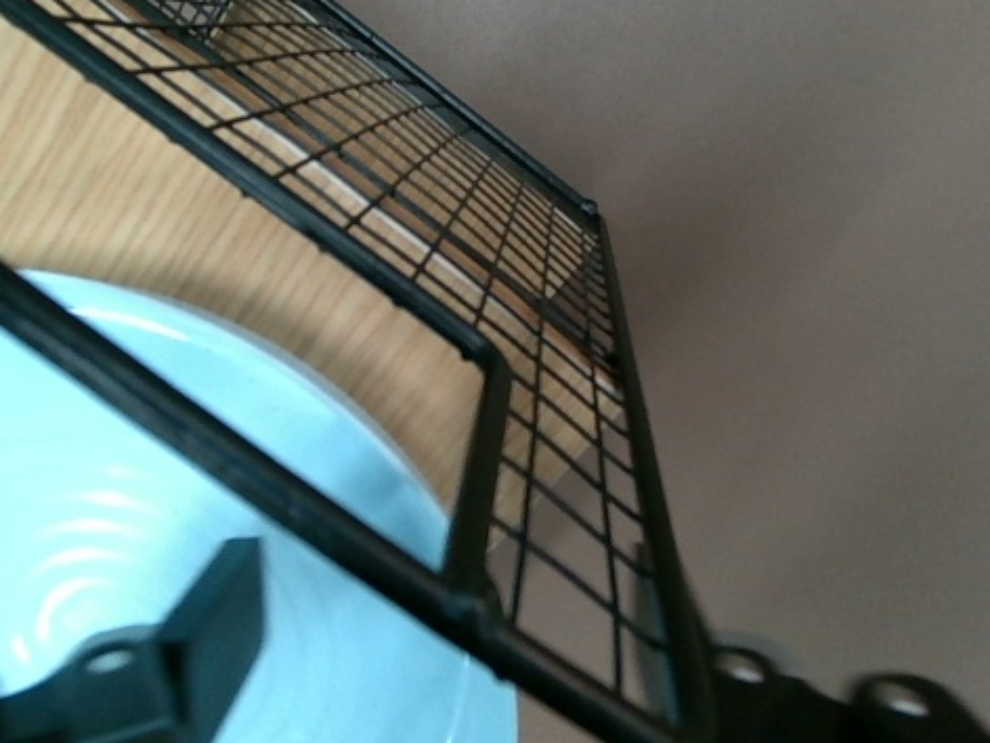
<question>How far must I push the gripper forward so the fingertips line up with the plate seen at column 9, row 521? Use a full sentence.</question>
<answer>The along-axis distance from the fingertips to the plate seen at column 9, row 521 works out to 0.3in.</answer>
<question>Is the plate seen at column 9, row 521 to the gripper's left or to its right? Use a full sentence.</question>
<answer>In this image, the plate seen at column 9, row 521 sits on the gripper's left.</answer>
